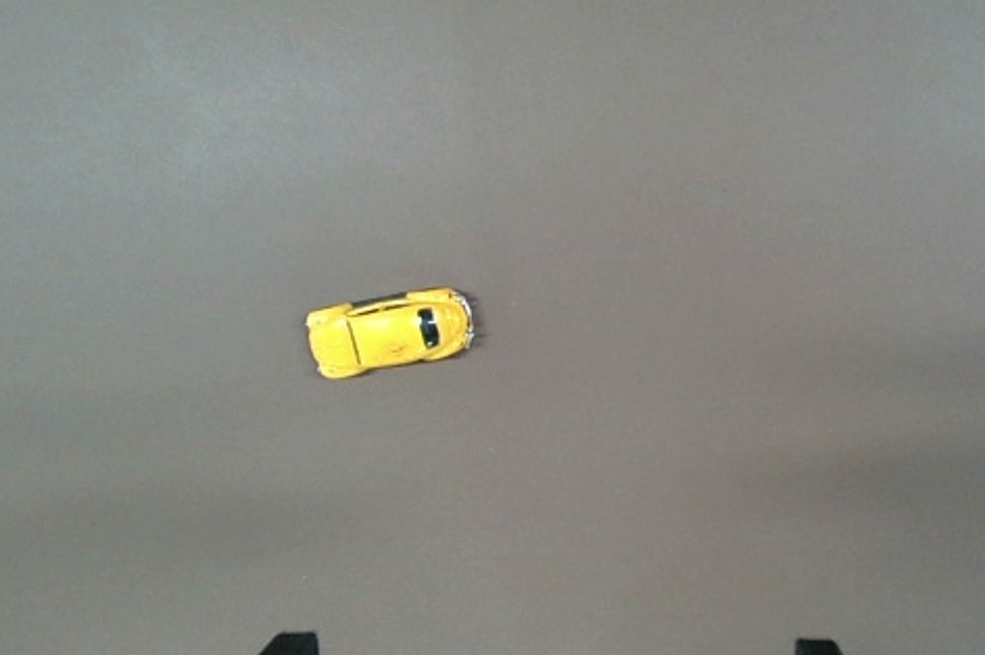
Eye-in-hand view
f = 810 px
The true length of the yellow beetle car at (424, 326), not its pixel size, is 0.10 metres.
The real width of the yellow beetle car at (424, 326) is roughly 0.04 metres.
